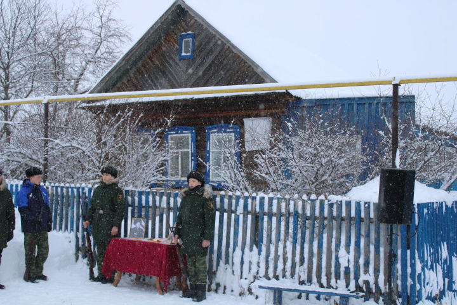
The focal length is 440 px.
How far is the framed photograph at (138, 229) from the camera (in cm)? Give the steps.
Endpoints: (137, 217), (137, 238)
Physical span ≈ 32.1 cm
Span in the image = 238 − 217 = 21 px
Depth = focal length × physical span / span in the image = 440 × 32.1 / 21 = 672.6 cm
